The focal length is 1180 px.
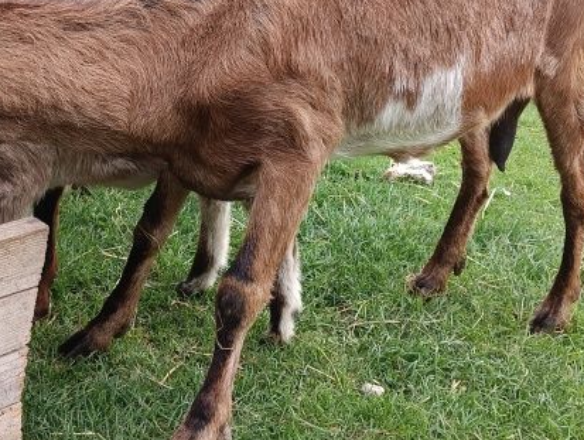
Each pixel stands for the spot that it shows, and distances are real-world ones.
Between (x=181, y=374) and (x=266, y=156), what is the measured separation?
861 mm

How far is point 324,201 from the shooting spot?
5.14m

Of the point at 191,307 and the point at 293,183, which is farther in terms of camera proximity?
the point at 191,307

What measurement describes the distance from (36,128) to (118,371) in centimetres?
90

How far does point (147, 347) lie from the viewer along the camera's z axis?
3.77m

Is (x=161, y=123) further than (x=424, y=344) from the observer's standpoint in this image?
No

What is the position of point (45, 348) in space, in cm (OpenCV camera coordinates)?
(-77, 40, 366)

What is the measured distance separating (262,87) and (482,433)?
1307 millimetres

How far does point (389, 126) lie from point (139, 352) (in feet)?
3.46

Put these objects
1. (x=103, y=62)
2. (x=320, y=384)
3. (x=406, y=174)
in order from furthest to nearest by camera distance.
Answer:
(x=406, y=174)
(x=320, y=384)
(x=103, y=62)

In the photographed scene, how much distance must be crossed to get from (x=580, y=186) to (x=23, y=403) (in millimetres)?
2259

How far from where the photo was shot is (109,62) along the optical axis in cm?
304

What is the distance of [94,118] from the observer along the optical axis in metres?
3.05

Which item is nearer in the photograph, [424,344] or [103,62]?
[103,62]

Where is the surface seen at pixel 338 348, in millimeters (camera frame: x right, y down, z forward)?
(152, 429, 4025)

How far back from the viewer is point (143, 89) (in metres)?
3.07

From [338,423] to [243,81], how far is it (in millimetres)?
1103

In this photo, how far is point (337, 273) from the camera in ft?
14.9

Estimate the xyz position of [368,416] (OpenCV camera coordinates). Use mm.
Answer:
(226, 590, 3643)

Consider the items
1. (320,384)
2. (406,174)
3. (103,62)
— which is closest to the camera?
(103,62)

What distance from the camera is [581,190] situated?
448 cm

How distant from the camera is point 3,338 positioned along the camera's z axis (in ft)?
9.33

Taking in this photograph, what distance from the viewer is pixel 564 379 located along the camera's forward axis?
13.4 feet
